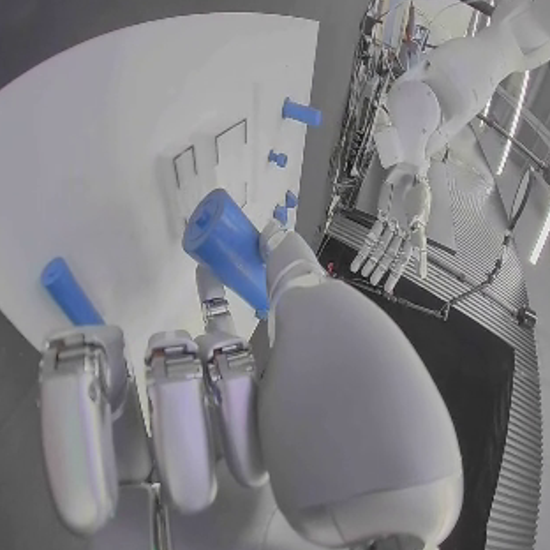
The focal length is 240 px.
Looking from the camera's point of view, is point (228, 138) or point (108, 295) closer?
point (108, 295)

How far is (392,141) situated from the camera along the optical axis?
1.028ft

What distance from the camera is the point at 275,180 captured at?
1.038ft

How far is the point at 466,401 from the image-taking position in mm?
949

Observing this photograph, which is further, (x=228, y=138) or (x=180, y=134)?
(x=228, y=138)

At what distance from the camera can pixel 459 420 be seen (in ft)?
2.983

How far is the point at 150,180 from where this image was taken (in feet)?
0.455

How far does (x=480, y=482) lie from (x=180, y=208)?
1568 millimetres

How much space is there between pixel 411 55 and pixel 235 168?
1.171 metres

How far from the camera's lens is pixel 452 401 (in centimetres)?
95.6

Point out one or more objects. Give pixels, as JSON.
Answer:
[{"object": "blue block", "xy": [231, 251]}]

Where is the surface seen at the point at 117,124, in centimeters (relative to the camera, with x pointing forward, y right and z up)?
(10.4, -8.4, 6.6)

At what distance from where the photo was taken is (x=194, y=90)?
5.68 inches

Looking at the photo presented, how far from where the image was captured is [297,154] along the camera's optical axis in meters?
0.363

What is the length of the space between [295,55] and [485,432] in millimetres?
1565

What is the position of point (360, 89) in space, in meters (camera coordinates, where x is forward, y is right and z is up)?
(0.618, 0.249, 0.456)

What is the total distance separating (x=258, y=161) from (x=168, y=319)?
6.37 inches

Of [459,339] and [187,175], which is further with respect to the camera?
[459,339]
